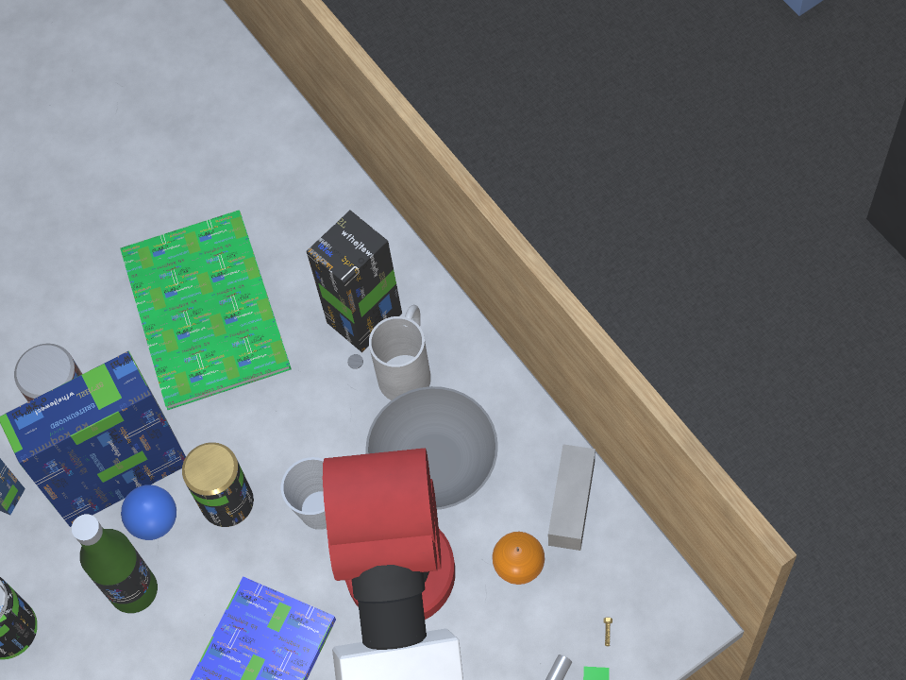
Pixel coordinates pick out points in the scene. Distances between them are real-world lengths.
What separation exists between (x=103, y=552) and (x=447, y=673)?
1.336ft

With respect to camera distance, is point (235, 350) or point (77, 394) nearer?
point (77, 394)

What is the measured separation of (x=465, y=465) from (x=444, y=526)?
82 millimetres

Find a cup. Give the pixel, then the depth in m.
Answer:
(306, 491), 2.116 m

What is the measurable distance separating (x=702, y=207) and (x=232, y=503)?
1.312 meters

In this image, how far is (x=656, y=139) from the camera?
3.143m

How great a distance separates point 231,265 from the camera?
2.259 metres

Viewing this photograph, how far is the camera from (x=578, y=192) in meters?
3.106

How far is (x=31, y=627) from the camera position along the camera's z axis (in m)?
2.053

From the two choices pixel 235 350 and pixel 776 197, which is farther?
pixel 776 197

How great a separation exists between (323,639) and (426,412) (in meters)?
0.310

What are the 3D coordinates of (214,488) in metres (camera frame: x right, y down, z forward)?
(-0.277, 0.173, 2.012)

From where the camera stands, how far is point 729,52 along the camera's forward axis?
3212mm

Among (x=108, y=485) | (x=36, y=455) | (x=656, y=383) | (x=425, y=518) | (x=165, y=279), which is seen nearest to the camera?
(x=425, y=518)

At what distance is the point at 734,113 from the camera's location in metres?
3.156

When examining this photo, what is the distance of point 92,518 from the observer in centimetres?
188.8

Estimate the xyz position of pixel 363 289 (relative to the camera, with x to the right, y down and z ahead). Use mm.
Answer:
(-107, -61, 2086)

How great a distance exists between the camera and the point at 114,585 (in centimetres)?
197.9

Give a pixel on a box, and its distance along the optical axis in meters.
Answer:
(93, 439), 1.976 meters
